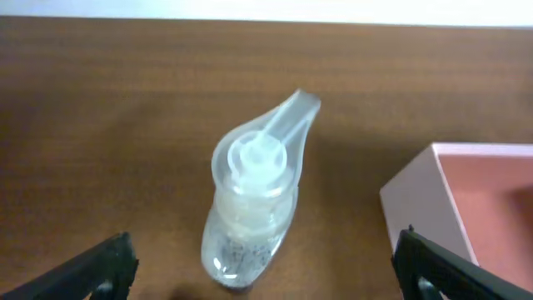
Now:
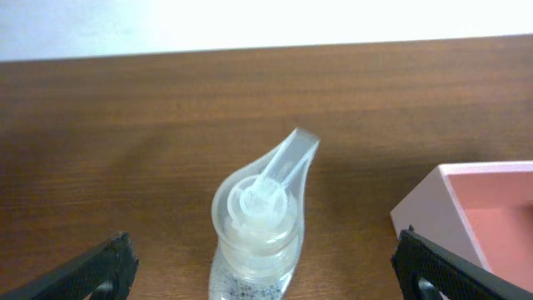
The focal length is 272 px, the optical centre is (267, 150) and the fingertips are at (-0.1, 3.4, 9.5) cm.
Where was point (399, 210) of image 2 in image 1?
[387, 189]
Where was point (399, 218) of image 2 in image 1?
[387, 197]
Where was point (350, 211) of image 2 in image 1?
[339, 187]
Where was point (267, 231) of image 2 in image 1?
[266, 184]
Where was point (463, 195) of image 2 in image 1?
[452, 177]
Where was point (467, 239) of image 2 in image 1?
[456, 224]
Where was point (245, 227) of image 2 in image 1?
[244, 179]
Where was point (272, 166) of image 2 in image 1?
[273, 123]
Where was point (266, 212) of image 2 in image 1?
[266, 166]
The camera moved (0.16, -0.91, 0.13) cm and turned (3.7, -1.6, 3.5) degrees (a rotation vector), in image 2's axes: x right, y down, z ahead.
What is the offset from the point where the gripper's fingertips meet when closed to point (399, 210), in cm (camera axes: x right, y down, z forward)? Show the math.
In image 1: (387, 189)
Lens distortion: small
With the camera's turn undone = (387, 189) rotated by (-3.7, 1.6, -3.5) degrees = (400, 200)
Shift in y = 200 - 210 = -10 px
Pixels from centre = 200 - 150 = 50 px
Depth = (focal length × move down - pixels from centre × move ahead) / shift = (272 × (-0.91) - 50 × 0.13) / (-10) = (-247.52 - 6.5) / (-10) = -254.02 / (-10) = 25.4 cm
Right of the camera ≈ 12.5 cm
Down from the camera ≈ 5.6 cm
Offset = (right, down, depth) - fingertips = (12.5, 5.6, 25.4) - (-0.1, 3.4, 9.5) = (12.6, 2.2, 15.9) cm
Is that point where the fingertips would close? no
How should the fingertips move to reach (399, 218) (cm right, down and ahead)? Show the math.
In image 1: (387, 197)
Lens distortion: small
With the camera's turn undone = (387, 197) rotated by (-3.7, 1.6, -3.5) degrees = (401, 208)
Shift in y = 208 - 218 = -10 px
Pixels from centre = 208 - 150 = 58 px
Depth = (focal length × move down - pixels from centre × move ahead) / shift = (272 × (-0.91) - 58 × 0.13) / (-10) = (-247.52 - 7.54) / (-10) = -255.06 / (-10) = 25.5 cm
Right of the camera ≈ 12.6 cm
Down from the camera ≈ 6.5 cm
Offset = (right, down, depth) - fingertips = (12.6, 6.5, 25.5) - (-0.1, 3.4, 9.5) = (12.7, 3.1, 16.0) cm
Is that point where the fingertips would close? no
